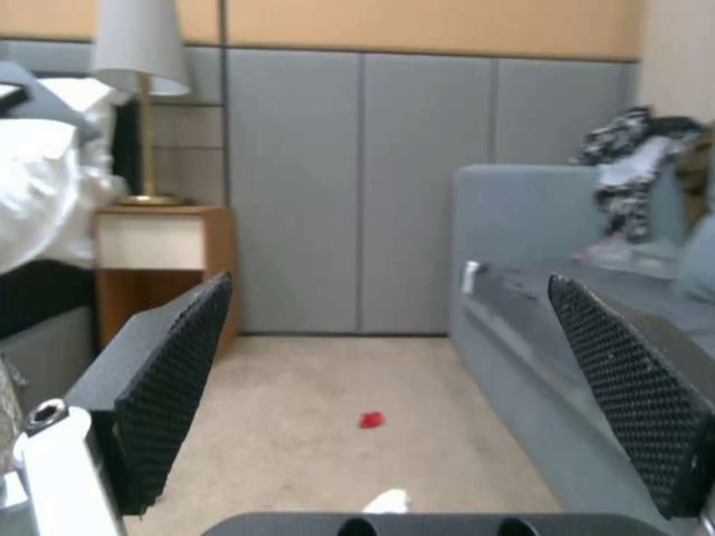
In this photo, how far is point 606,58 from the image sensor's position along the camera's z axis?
57.20 inches

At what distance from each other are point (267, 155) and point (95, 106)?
2.058 feet

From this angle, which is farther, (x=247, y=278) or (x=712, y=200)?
(x=247, y=278)

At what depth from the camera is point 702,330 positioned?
0.554 meters

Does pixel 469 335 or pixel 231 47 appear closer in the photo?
pixel 469 335

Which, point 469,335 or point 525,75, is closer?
point 469,335

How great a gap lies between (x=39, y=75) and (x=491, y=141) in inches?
73.32

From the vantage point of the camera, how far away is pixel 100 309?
1.266m

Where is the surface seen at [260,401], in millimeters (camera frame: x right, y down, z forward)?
(-297, 313, 1111)

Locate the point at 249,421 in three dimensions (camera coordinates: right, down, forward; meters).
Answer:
(-0.300, 0.325, 1.005)

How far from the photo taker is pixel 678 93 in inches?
50.14

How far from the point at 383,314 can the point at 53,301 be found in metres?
1.181

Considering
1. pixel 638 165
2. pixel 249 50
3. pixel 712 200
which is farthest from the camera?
pixel 249 50

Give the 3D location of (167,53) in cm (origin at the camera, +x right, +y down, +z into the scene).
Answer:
(-67.2, -56.9, 128.0)

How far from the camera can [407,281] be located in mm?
1614

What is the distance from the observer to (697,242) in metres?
0.803

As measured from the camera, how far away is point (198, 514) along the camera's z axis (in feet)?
2.293

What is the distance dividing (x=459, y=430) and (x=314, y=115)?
107.2 cm

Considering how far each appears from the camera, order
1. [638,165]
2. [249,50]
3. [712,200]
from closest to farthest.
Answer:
[712,200] → [638,165] → [249,50]

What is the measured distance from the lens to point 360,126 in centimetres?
151.0

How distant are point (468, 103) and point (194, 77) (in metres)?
1.135

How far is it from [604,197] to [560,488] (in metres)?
0.985

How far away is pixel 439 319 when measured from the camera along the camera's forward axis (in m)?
1.641
